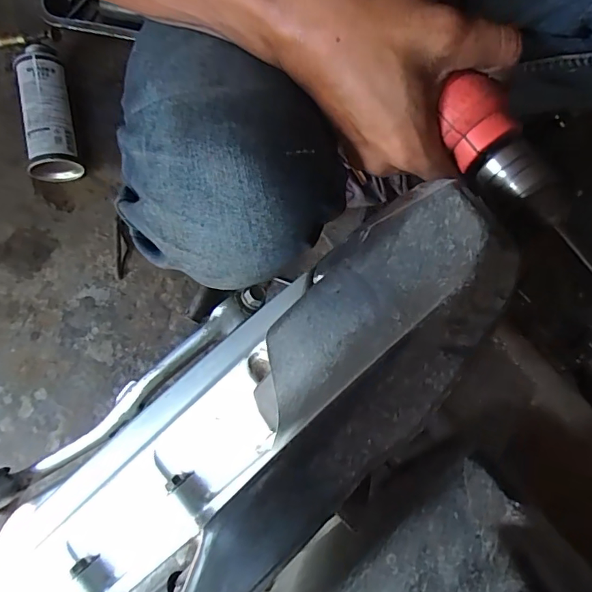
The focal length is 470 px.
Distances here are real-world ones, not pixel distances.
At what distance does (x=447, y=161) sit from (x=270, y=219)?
0.101m

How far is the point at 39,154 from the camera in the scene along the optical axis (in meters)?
0.629

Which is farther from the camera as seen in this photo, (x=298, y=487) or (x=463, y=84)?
(x=463, y=84)

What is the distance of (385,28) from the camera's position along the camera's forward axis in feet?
0.716

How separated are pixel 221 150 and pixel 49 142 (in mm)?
505

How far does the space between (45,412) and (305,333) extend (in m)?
0.562

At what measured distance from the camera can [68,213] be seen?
676 millimetres

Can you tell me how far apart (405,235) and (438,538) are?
4.50 inches

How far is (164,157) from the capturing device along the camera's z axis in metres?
0.236

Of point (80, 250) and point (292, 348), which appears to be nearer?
point (292, 348)

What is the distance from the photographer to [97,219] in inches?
26.70

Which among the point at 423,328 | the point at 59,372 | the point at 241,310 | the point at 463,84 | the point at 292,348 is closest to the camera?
the point at 423,328

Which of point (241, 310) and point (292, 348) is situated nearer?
point (292, 348)

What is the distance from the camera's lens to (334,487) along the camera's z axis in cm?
10.9

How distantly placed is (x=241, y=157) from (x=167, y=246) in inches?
2.54

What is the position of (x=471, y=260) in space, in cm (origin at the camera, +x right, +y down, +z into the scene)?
(6.4, -1.3, 16.7)

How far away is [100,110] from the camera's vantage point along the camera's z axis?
2.389ft

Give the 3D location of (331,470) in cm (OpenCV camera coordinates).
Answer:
(0.8, 4.0, 11.1)

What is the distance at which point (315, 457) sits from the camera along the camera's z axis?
0.366 ft

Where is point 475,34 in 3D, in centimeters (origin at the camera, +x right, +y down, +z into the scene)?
(8.7, -12.7, 21.8)

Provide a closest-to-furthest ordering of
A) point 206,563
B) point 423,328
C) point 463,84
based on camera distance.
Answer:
point 206,563 < point 423,328 < point 463,84

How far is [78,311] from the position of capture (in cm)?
65.5

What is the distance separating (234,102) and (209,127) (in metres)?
0.021
